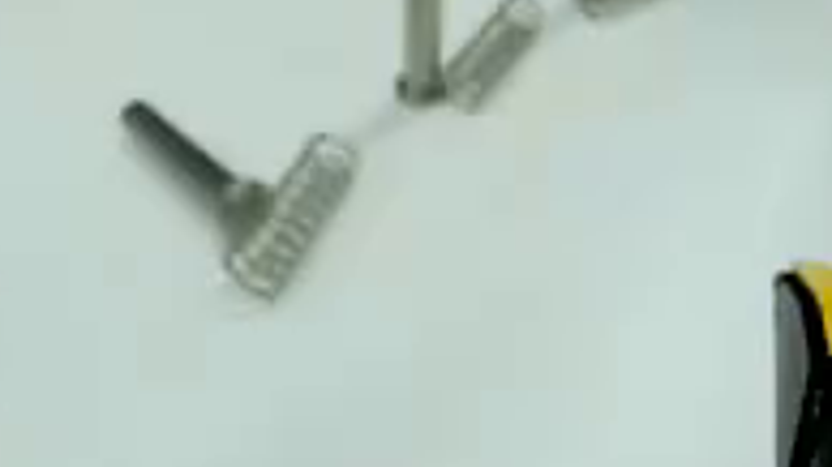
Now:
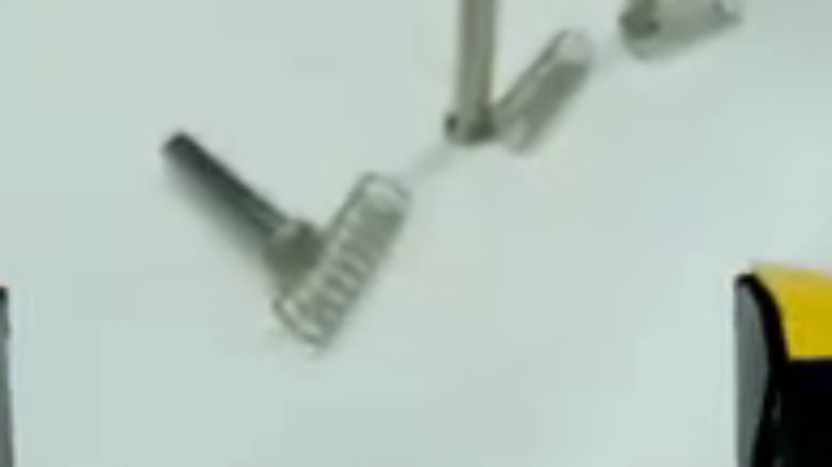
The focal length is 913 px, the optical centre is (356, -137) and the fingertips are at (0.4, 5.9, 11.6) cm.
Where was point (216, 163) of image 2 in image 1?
[170, 127]
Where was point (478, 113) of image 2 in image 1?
[428, 75]
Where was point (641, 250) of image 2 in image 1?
[603, 210]
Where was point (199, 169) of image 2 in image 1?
[154, 134]
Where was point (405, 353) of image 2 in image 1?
[362, 310]
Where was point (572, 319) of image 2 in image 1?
[525, 273]
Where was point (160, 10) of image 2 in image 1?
out of view
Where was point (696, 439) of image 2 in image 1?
[701, 422]
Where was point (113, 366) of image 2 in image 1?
[73, 331]
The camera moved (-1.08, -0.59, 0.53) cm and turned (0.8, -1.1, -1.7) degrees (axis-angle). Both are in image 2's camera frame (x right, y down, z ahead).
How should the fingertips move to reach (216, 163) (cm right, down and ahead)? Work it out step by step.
Same point in image 1: (170, 127)
Lens distortion: small
With the camera's turn undone = (170, 127) rotated by (-0.8, 1.1, 1.7) degrees = (180, 134)
Disparity in x = 180 − 216 = -36 px
Pixels from centre = 180 − 356 = -176 px
Depth = (focal length × move right − pixels from centre × move ahead) / disparity = (913 × (-1.08) − (-176) × 0.53) / (-36) = (-986.04 − (-93.28)) / (-36) = -892.76 / (-36) = 24.8 cm
Right of the camera ≈ -4.0 cm
Down from the camera ≈ 8.5 cm
Offset = (right, down, depth) − fingertips = (-4.0, 8.5, 24.8) − (0.4, 5.9, 11.6) = (-4.4, 2.6, 13.2) cm
If I closed now, would that point be between the fingertips? no
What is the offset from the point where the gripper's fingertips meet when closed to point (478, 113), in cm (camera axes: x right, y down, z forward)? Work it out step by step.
Same point in image 1: (428, 75)
Lens distortion: small
With the camera's turn undone = (428, 75) rotated by (-0.8, 1.1, 1.7) degrees = (439, 91)
Disparity in x = 439 − 478 = -39 px
Pixels from centre = 439 − 356 = 83 px
Depth = (focal length × move right − pixels from centre × move ahead) / disparity = (913 × (-1.08) − 83 × 0.53) / (-39) = (-986.04 − 43.99) / (-39) = -1030.03 / (-39) = 26.4 cm
Right of the camera ≈ 3.6 cm
Down from the camera ≈ 7.5 cm
Offset = (right, down, depth) − fingertips = (3.6, 7.5, 26.4) − (0.4, 5.9, 11.6) = (3.2, 1.6, 14.8) cm
If I closed now, would that point be between the fingertips? no
